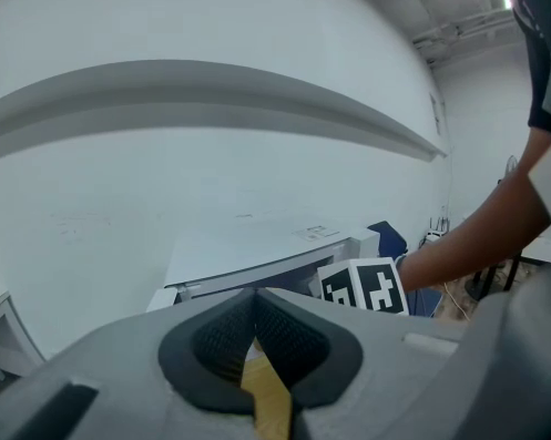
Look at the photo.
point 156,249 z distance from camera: 50.5 centimetres
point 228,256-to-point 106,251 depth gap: 13.4 centimetres
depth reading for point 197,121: 49.2 centimetres
